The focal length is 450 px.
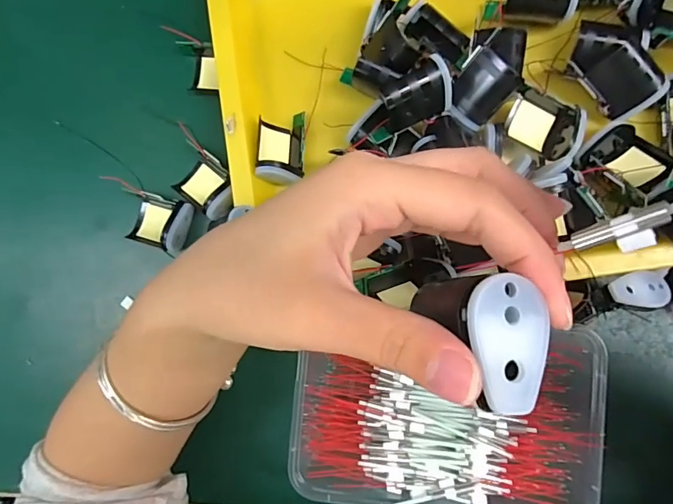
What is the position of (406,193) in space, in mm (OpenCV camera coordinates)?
(20, -17, 128)

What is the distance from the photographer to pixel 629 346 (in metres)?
0.292

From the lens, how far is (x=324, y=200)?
131mm

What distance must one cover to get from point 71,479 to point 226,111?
0.753ft

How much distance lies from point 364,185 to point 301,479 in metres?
0.194

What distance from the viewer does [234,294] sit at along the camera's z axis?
0.443ft

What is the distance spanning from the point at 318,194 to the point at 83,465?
202 mm

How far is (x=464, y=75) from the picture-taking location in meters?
0.285

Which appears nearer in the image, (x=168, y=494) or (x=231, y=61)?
(x=168, y=494)

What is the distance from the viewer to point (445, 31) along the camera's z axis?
27.5cm

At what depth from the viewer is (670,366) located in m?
0.279

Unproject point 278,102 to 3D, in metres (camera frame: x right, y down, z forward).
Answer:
(-0.042, -0.108, 0.323)

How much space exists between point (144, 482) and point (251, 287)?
0.186 meters

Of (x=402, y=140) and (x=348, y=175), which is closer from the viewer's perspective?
(x=348, y=175)

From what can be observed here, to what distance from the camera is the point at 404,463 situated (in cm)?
25.1

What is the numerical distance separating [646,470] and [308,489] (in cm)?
21.6

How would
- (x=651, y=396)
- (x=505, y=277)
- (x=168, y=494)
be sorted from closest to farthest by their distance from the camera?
(x=505, y=277), (x=168, y=494), (x=651, y=396)

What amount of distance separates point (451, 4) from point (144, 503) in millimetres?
367

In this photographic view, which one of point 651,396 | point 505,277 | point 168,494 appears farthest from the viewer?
point 651,396

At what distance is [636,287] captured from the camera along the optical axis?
0.254 metres

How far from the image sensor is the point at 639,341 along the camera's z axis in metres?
0.288

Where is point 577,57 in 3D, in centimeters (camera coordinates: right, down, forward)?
(15.0, -12.2, 28.2)

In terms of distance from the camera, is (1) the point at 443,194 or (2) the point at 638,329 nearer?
(1) the point at 443,194
